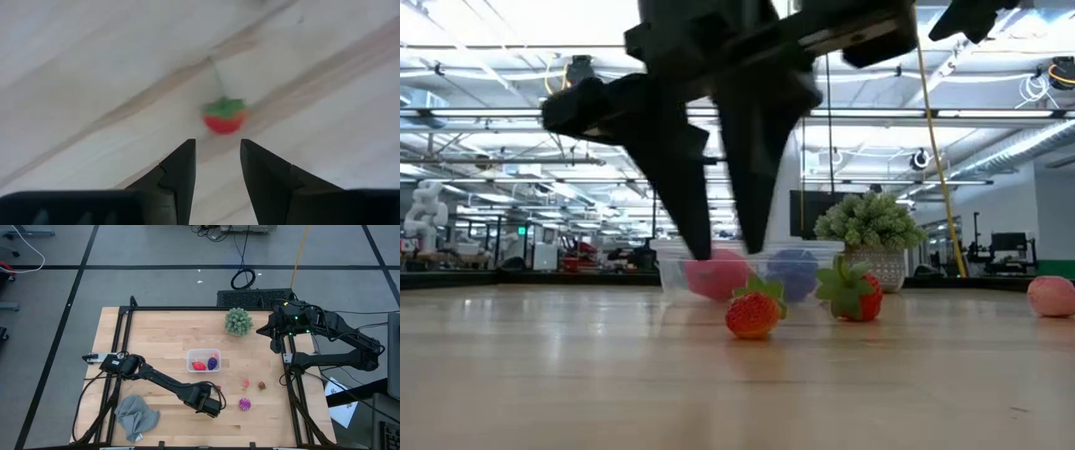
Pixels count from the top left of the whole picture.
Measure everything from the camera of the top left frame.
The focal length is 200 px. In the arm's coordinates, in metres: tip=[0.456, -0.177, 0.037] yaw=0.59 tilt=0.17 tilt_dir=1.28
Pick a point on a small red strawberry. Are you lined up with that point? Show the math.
Small red strawberry: at (223, 116)
Where the gripper would land: (210, 130)
Gap right in the image ≈ 0.008 m
Gap up in the image ≈ 0.010 m
Image right, in the arm's axes = (cos(yaw), sin(yaw)) = (cos(0.59), sin(0.59)) = (0.831, 0.556)
Image up, in the arm's axes = (-sin(yaw), cos(yaw)) = (-0.556, 0.831)
Move = gap right · image right + gap up · image up = 0.008 · (0.831, 0.556) + 0.010 · (-0.556, 0.831) = (0.001, 0.013) m
Goal = tip + move = (0.456, -0.177) + (0.001, 0.013) = (0.457, -0.164) m
Length of the move = √(0.001² + 0.013²) = 0.013 m
Lined up (within 0.02 m)? 0.013 < 0.02, so yes
